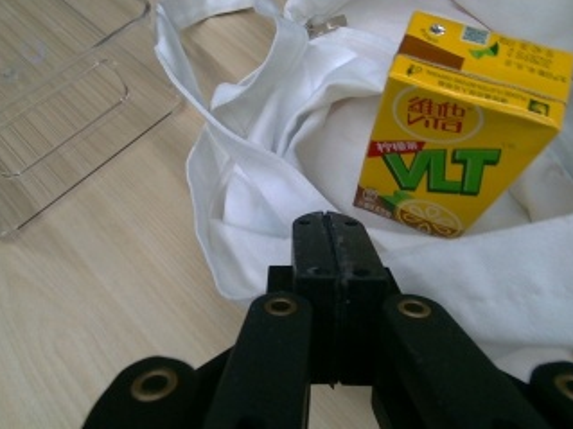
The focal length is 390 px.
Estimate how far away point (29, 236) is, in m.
0.242
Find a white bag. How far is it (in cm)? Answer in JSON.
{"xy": [548, 279], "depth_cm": 12.7}
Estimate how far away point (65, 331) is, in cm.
21.5
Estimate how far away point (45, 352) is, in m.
0.211
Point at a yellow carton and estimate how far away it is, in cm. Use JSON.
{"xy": [471, 108], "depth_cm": 14.0}
